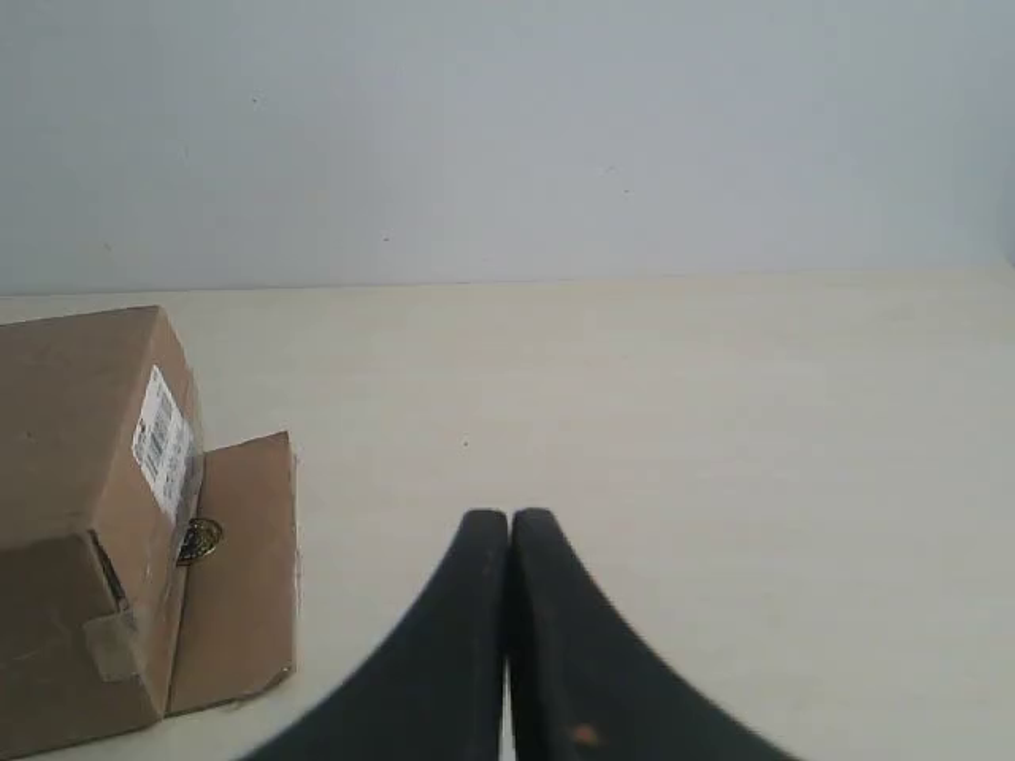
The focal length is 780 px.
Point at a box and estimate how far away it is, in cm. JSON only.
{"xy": [103, 463], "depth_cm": 30.8}
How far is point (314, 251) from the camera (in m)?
0.69
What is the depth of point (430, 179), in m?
0.66
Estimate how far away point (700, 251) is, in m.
0.69
